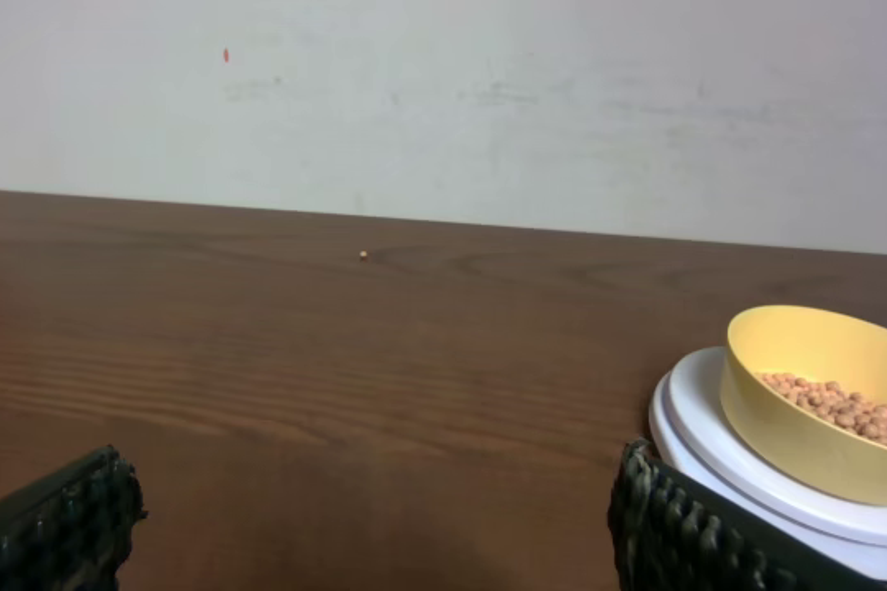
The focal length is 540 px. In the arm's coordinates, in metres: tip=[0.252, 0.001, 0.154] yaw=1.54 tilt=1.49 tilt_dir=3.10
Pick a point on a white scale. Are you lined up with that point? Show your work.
White scale: pixel (853, 531)
Where the gripper would land if lowered straight down: below the image
Gap right in the image: about 0.224 m
Gap up in the image: about 0.090 m
Image right, in the arm's axes = (cos(yaw), sin(yaw)) = (cos(1.54), sin(1.54)) = (0.031, 1.000)
Image up, in the arm's axes = (-sin(yaw), cos(yaw)) = (-1.000, 0.031)
Move = gap right * image right + gap up * image up = 0.224 * (0.031, 1.000) + 0.090 * (-1.000, 0.031) = (-0.083, 0.227) m
New position = tip + move = (0.252, 0.001) + (-0.083, 0.227) = (0.169, 0.228) m
Length of the move = sqrt((-0.083)^2 + 0.227^2) = 0.242 m
Lined up (within 0.02 m)? 0.242 >= 0.02, so no
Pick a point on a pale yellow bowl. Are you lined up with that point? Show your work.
Pale yellow bowl: pixel (823, 345)
Where the gripper would land if lowered straight down: below the image
Gap right in the image: about 0.266 m
Gap up in the image: about 0.188 m
Image right, in the arm's axes = (cos(yaw), sin(yaw)) = (cos(1.54), sin(1.54)) = (0.031, 1.000)
Image up, in the arm's axes = (-sin(yaw), cos(yaw)) = (-1.000, 0.031)
Move = gap right * image right + gap up * image up = 0.266 * (0.031, 1.000) + 0.188 * (-1.000, 0.031) = (-0.180, 0.272) m
New position = tip + move = (0.252, 0.001) + (-0.180, 0.272) = (0.072, 0.273) m
Length of the move = sqrt((-0.180)^2 + 0.272^2) = 0.326 m
Lined up (within 0.02 m)? 0.326 >= 0.02, so no
